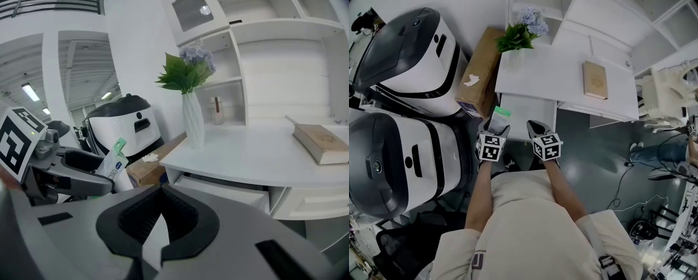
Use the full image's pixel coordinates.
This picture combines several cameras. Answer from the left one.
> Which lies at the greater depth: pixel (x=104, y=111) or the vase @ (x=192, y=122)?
That would be pixel (x=104, y=111).
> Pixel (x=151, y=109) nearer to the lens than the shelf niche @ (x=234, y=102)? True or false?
False
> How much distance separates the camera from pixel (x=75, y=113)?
The depth is 348.7 centimeters.
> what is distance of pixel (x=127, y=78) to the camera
Close to 107.0 centimeters.
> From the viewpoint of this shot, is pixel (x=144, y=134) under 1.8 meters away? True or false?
True
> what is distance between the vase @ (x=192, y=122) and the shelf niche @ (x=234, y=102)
Estimated: 49.3 centimeters.
